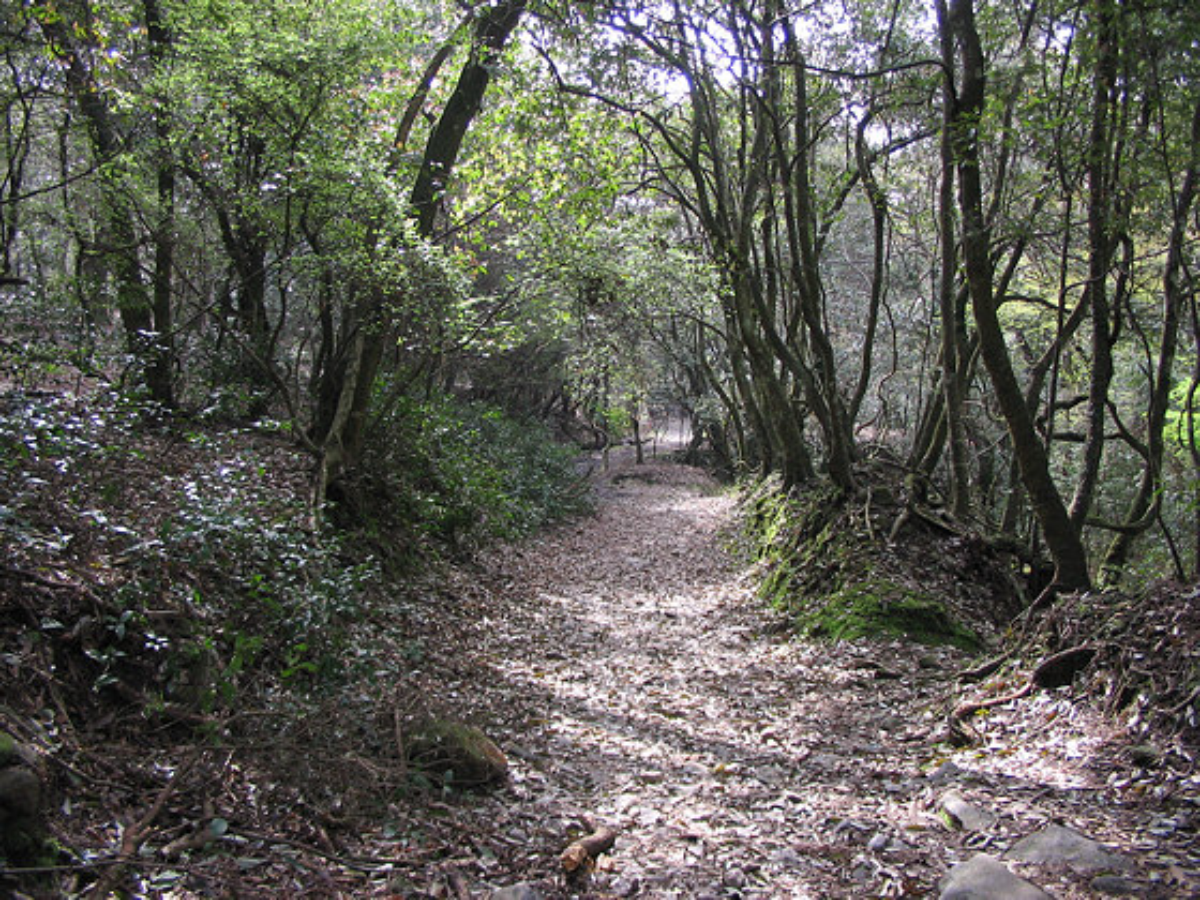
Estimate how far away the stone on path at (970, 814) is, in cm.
391.2
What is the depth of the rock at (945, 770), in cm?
458.6
